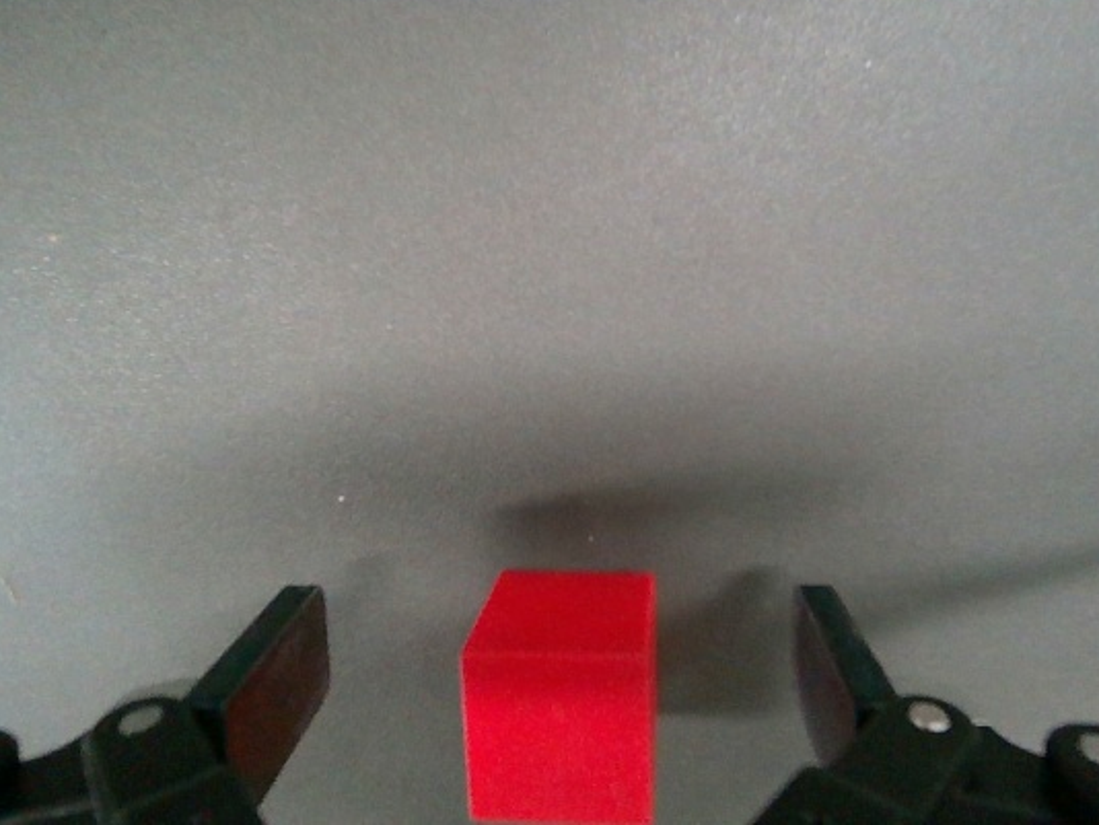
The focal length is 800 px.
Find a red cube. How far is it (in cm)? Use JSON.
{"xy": [560, 644], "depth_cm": 13.7}
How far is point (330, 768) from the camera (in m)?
0.179
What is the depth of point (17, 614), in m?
0.183
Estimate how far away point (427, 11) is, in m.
0.157
